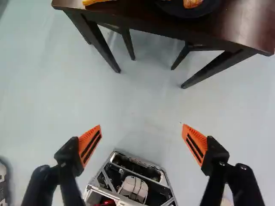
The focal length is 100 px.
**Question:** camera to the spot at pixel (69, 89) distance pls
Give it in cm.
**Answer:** About 106.4 centimetres.

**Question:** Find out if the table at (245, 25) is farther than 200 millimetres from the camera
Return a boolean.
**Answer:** True

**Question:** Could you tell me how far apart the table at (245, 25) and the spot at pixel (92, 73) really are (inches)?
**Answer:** About 44.4 inches.

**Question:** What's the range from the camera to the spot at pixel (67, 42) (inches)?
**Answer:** About 42.2 inches.

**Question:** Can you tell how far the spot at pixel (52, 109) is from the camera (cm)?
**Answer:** About 106.4 centimetres.

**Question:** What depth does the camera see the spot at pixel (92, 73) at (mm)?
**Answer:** About 1063 millimetres.

